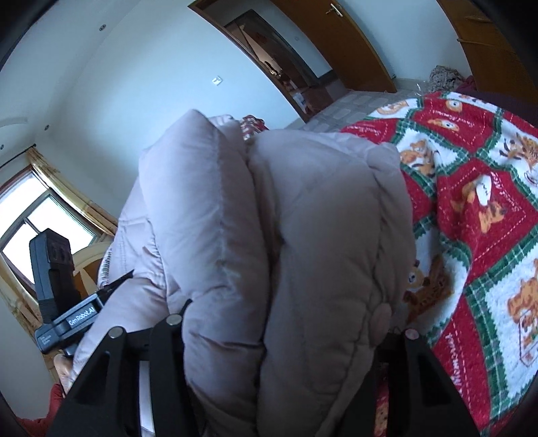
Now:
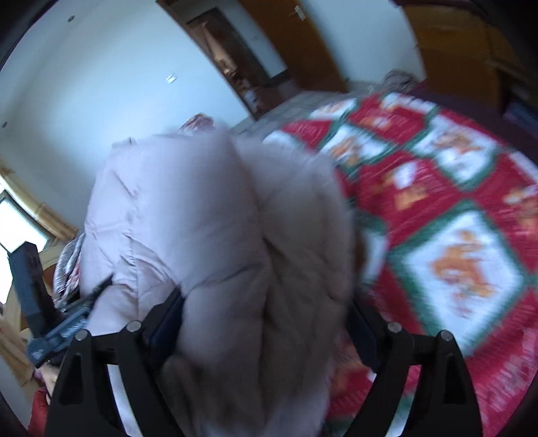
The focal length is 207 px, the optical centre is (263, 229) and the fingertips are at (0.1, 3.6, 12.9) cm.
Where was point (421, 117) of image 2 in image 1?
[490, 119]
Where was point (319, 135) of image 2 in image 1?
[385, 137]
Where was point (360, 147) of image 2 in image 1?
[432, 154]
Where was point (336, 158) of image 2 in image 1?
[407, 164]
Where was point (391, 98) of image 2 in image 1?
[454, 97]
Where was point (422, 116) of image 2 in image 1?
[491, 118]
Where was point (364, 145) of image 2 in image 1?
[435, 151]
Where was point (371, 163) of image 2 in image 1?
[446, 174]
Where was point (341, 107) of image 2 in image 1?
[403, 107]
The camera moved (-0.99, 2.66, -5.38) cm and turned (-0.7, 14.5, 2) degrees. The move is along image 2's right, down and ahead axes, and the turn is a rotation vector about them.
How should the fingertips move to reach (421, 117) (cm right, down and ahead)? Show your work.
Match in image 1: (490, 119)
Lens distortion: too large to triangulate
Depth: about 14.6 cm
Right of the camera: about 16.7 cm
Down from the camera: about -11.8 cm
From the fingertips = (right, down, depth) - fingertips = (16.7, -11.8, 14.6) - (0.1, 3.6, 12.9) = (16.6, -15.4, 1.7) cm
If I closed now, would that point be between the fingertips? no
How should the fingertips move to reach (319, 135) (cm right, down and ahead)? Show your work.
Match in image 1: (385, 137)
Lens distortion: too large to triangulate
Depth: about 21.7 cm
Right of the camera: about 6.6 cm
Down from the camera: about -10.9 cm
From the fingertips = (right, down, depth) - fingertips = (6.6, -10.9, 21.7) - (0.1, 3.6, 12.9) = (6.5, -14.5, 8.8) cm
If I closed now, would that point be between the fingertips? no
